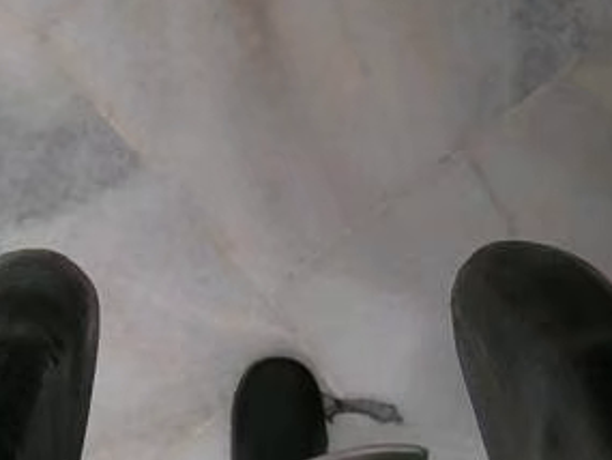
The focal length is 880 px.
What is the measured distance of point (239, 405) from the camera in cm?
63.9

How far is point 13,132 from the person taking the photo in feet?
2.156

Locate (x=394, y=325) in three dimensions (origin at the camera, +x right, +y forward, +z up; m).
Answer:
(0.063, 0.673, -0.072)

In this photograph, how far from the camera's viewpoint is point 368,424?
0.669m

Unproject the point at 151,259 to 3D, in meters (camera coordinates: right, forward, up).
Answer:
(-0.117, 0.660, -0.022)

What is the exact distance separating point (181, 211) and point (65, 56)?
0.148 m

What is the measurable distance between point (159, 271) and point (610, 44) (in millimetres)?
387

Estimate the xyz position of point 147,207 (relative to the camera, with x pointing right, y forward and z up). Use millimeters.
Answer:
(-121, 662, 17)

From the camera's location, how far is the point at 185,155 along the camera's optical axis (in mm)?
667

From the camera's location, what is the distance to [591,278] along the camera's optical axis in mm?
99

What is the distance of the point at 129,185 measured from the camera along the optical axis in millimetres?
662

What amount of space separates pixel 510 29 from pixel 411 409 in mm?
300

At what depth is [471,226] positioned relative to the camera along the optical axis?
68.4cm

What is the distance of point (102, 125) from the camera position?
0.663 meters

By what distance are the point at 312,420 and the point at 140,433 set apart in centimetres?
13.2

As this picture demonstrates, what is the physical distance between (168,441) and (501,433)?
59.0cm

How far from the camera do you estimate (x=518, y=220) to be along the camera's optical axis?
68.9cm

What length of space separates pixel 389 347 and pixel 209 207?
0.170 metres
